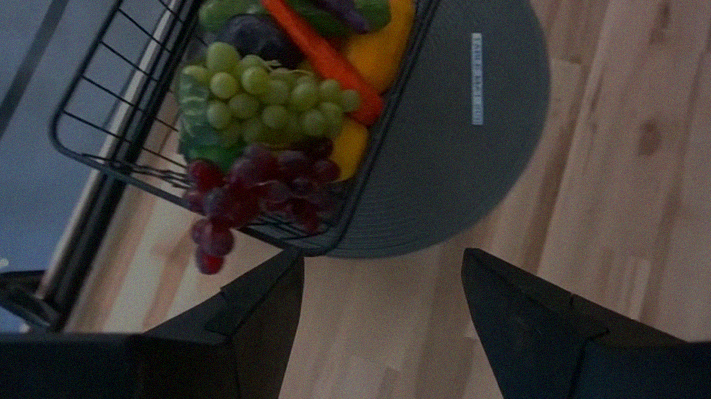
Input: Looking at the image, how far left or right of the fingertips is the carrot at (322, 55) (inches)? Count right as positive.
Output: -1.6
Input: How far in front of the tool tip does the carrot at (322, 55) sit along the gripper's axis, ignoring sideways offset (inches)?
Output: 8.6
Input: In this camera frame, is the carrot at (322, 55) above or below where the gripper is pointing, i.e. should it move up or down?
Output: up
